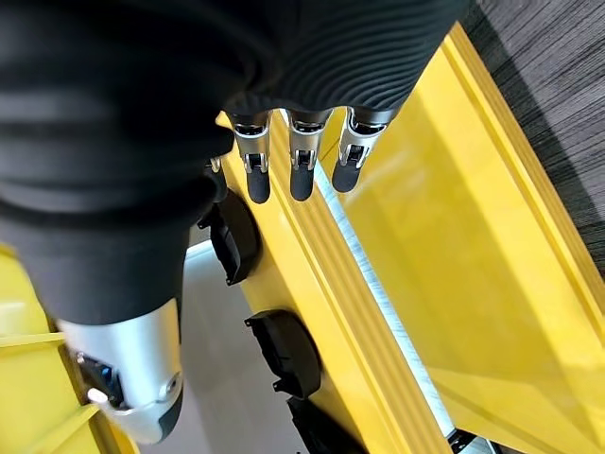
Next, the distance between the surface at (432, 419) and the surface at (428, 37). Use mm. Return JSON.

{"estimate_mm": 360}

Next, the distance between the surface at (315, 286) and the surface at (559, 424). Use mm. Return JSON.

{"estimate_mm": 555}

Next, the distance between the surface at (421, 16) and the surface at (248, 101). Use mm. Return JSON.

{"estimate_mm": 49}

I want to know how far the surface at (559, 424) is from the camera. Use mm. Return JSON.

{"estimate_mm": 516}

Which sits in front relative to the camera, the surface at (315, 286) or the surface at (527, 191)? Return JSON.

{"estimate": "surface at (315, 286)"}

